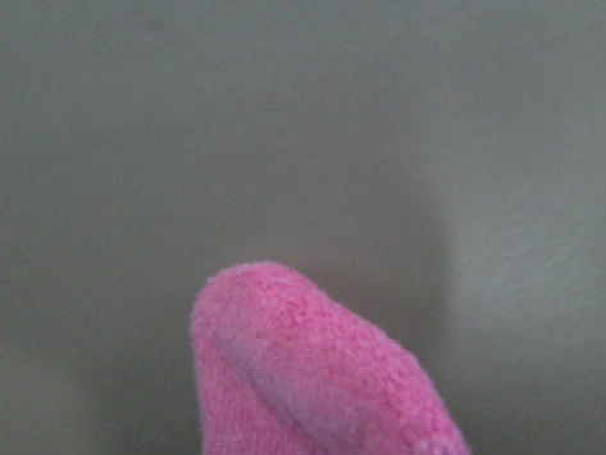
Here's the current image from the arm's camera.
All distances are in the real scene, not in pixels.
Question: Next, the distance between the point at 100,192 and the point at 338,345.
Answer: 0.078 meters

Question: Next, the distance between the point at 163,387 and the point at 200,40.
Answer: 0.097 meters

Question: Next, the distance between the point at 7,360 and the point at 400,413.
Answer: 0.120 meters

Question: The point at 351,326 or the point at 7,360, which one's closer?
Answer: the point at 351,326

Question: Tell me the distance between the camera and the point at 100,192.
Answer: 0.159 meters

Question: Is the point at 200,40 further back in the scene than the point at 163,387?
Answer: no

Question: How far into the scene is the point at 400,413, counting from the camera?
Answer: 0.110 meters

